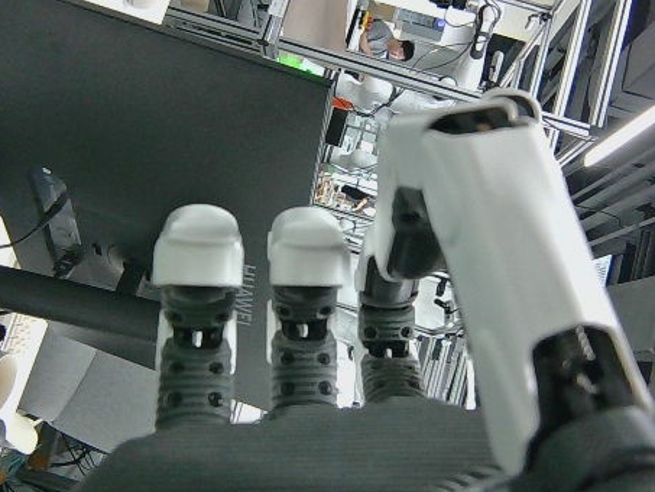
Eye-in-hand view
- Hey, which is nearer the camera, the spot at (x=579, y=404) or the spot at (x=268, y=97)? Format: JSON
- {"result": "spot at (x=579, y=404)"}
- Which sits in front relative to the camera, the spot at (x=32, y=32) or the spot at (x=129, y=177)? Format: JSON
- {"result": "spot at (x=32, y=32)"}
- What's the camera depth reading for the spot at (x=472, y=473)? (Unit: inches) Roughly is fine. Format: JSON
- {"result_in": 4}
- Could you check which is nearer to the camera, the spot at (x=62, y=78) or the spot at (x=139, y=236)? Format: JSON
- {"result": "spot at (x=62, y=78)"}
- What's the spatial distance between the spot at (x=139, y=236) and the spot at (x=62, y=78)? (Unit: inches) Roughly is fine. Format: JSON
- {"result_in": 7}
